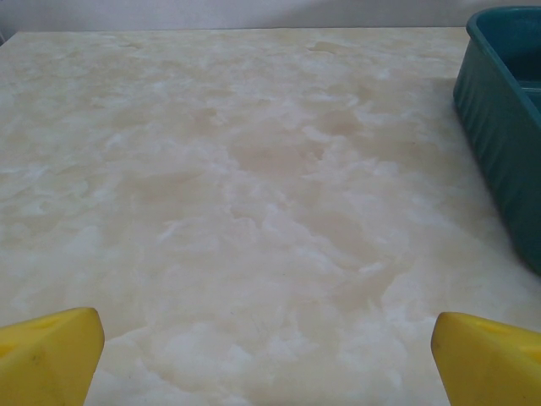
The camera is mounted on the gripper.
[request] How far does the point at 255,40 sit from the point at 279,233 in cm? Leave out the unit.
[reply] 27.6
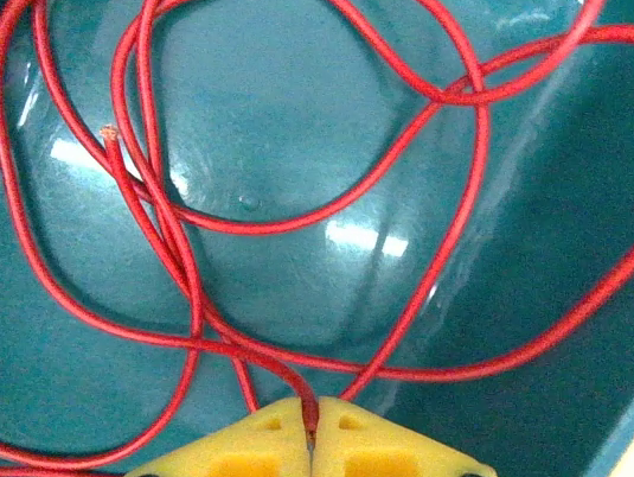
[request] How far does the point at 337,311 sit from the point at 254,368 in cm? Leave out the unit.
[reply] 3.1
